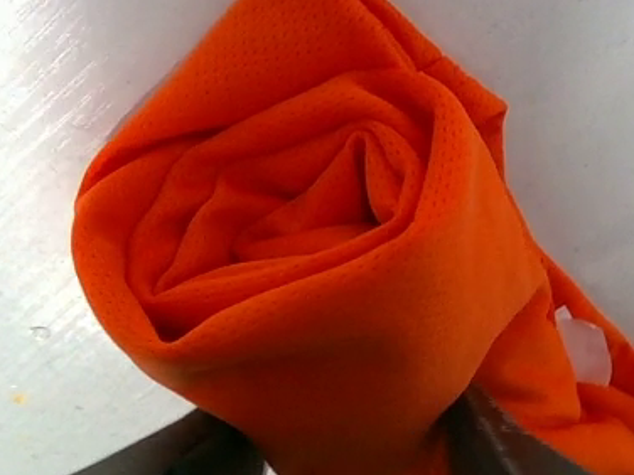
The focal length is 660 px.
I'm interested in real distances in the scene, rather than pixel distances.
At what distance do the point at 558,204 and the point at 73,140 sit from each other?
109 millimetres

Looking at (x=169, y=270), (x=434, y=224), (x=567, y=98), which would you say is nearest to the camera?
(x=434, y=224)

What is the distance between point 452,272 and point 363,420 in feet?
0.105

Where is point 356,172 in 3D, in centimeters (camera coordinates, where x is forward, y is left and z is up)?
(12.4, -0.8, 1.2)

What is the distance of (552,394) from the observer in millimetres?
152

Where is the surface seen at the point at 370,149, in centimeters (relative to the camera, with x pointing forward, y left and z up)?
(12.2, -1.0, 1.6)

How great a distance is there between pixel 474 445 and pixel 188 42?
0.087 metres

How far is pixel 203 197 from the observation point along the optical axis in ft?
0.419

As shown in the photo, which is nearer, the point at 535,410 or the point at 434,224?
the point at 434,224

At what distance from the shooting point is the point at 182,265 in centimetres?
12.4

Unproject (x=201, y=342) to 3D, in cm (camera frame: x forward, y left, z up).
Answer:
(10.4, 1.8, -1.7)

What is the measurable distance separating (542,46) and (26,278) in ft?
0.389

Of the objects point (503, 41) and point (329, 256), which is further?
point (503, 41)

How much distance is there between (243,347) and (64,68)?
0.061 metres

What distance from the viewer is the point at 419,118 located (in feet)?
0.396

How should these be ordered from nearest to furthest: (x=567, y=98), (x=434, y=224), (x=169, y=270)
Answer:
1. (x=434, y=224)
2. (x=169, y=270)
3. (x=567, y=98)

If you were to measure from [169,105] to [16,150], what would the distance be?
0.032 m

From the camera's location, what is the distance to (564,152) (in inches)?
5.98

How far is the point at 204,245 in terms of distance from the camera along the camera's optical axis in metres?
0.126

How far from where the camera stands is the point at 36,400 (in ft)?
0.536

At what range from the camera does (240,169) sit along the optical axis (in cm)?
12.8

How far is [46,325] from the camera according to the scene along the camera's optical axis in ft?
0.500
